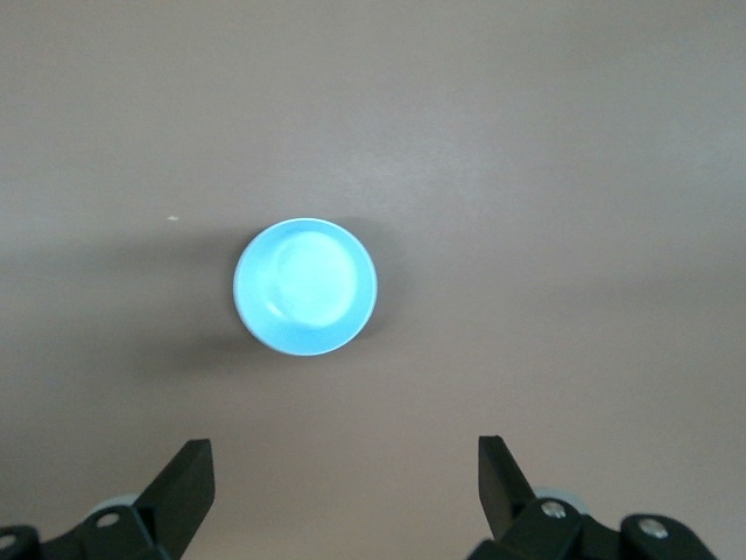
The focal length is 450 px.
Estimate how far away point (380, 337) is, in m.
0.450
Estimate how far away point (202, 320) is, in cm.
42.5
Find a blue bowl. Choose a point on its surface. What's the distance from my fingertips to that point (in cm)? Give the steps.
Where the fingertips would meet: at (346, 446), depth: about 16.4 cm
Blue bowl: at (304, 280), depth: about 42.8 cm
Forward = object depth - fingertip depth = 42.8 - 16.4 = 26.4 cm
Right of the fingertips: about -5.7 cm
Down from the fingertips: about -6.1 cm
Straight-line distance = sqrt(forward^2 + right^2 + down^2) = sqrt(26.4^2 + (-5.7)^2 + (-6.1)^2) = 27.7 cm
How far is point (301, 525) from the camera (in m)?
0.466
